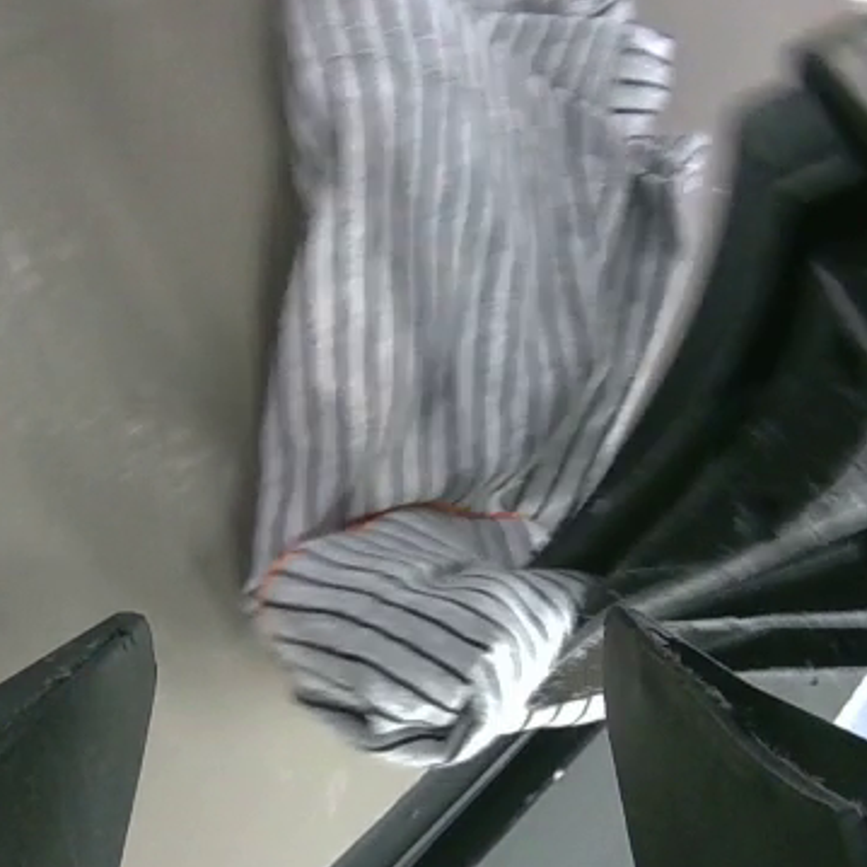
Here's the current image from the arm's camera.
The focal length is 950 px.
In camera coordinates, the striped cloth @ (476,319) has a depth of 0.199 m.
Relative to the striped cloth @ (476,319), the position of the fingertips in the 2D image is lower.
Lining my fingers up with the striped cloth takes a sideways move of 0.021 m right.
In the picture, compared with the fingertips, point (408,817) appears lower.
